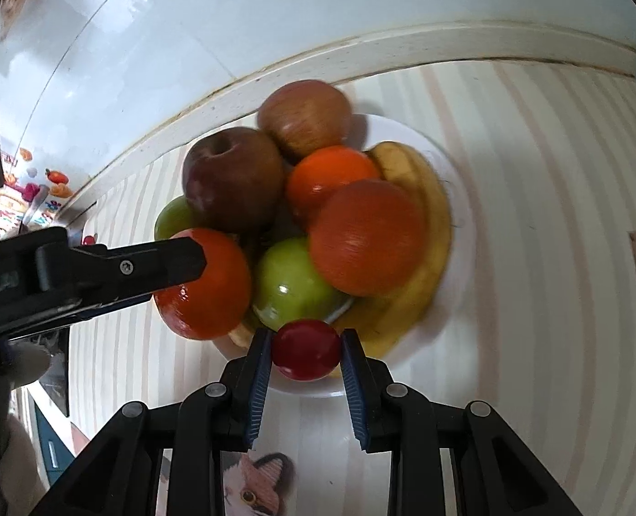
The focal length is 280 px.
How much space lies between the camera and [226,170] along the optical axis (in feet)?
0.452

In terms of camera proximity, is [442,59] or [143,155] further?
[143,155]

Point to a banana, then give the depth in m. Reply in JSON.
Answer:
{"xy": [426, 274], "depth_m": 0.144}

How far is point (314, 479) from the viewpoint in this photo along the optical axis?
0.160m

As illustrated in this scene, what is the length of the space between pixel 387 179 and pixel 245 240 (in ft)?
0.316

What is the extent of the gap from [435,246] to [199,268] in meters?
0.120

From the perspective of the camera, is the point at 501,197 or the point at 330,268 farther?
the point at 501,197

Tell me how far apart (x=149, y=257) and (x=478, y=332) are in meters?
0.181

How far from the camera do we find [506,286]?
0.506 ft

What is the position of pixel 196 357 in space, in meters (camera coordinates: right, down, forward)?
(-0.112, 0.092, 0.232)

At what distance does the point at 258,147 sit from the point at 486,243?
157 millimetres

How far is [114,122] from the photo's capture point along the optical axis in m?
0.293

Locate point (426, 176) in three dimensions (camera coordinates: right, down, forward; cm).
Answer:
(6.5, -4.9, 15.5)

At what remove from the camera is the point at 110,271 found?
72mm

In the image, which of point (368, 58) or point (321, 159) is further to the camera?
point (368, 58)

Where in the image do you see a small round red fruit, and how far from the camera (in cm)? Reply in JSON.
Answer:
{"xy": [306, 355], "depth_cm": 10.6}

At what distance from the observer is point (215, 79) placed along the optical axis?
0.265m

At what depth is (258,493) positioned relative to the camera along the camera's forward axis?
6.66 inches

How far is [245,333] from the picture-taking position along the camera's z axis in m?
0.172
